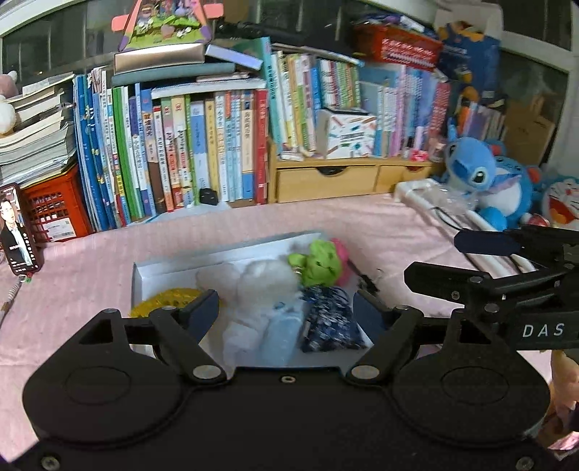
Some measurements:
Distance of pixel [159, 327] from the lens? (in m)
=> Its depth is about 0.078 metres.
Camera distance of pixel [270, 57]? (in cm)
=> Depth: 41.9 centimetres.
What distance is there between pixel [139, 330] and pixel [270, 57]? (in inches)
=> Roughly 19.1 inches.
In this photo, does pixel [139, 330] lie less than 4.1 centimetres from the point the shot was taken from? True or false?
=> false
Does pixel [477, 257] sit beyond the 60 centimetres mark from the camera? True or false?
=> false
